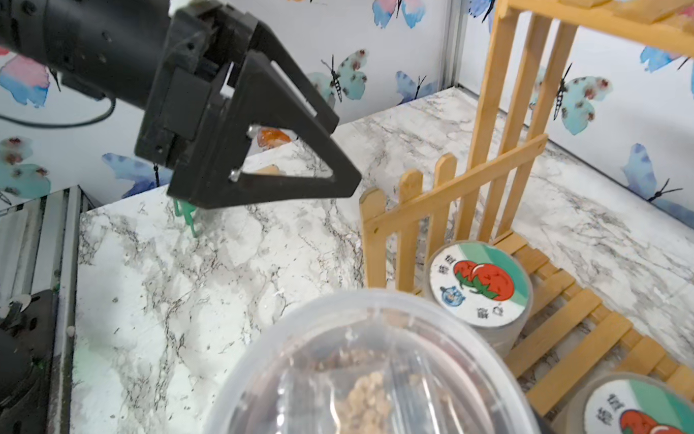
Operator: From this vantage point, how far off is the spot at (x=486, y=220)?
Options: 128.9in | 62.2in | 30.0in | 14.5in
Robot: 14.5in
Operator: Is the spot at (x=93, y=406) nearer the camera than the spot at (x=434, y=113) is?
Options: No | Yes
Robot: Yes
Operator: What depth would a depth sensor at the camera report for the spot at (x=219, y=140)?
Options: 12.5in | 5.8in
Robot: 5.8in
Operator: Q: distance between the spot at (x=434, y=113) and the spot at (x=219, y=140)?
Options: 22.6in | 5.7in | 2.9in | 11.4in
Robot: 22.6in
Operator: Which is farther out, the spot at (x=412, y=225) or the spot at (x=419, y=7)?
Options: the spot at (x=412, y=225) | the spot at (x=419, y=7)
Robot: the spot at (x=419, y=7)
